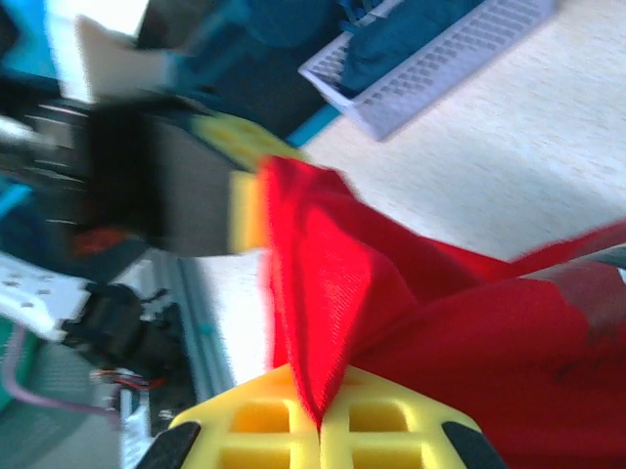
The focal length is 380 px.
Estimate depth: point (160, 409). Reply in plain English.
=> Maybe 18.3 inches.
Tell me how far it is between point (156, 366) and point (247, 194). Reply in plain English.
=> About 16.6 inches.
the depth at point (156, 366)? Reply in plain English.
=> It's roughly 18.8 inches from the lens.
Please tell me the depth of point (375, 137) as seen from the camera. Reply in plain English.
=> Point (375, 137) sits about 22.5 inches away.
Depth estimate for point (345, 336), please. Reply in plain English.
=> Roughly 2.9 inches.
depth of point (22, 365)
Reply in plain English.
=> Close to 27.7 inches.
